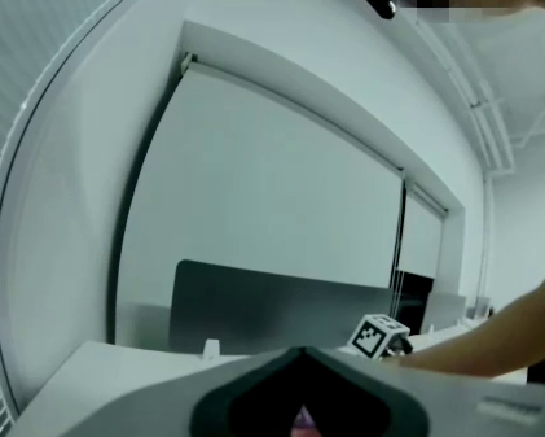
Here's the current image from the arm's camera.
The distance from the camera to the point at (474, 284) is 51.9 inches.
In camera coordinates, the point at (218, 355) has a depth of 16.4 inches.
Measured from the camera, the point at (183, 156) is 25.1 inches away.
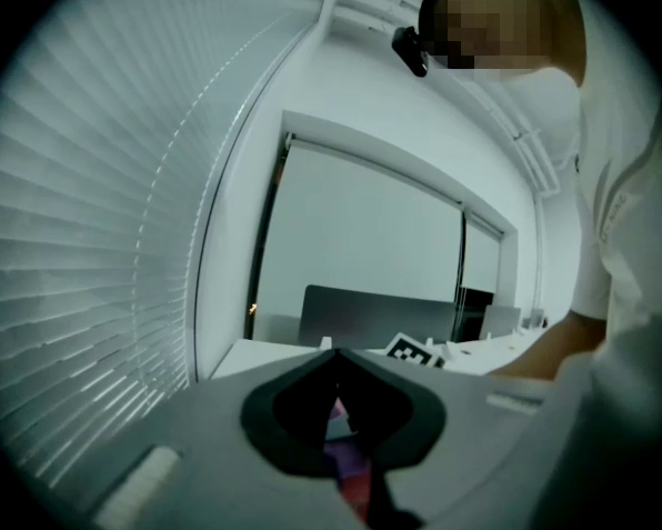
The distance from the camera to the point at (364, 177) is 33.9 inches.
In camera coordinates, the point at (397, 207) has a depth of 35.9 inches.
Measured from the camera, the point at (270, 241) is 28.7 inches away.
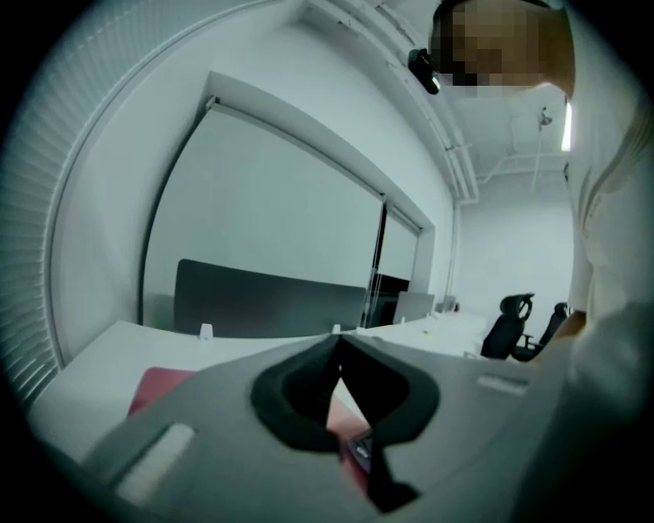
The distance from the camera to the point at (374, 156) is 34.8 inches.
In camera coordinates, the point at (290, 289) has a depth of 22.6 inches.
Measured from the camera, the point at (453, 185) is 76.6 inches away.
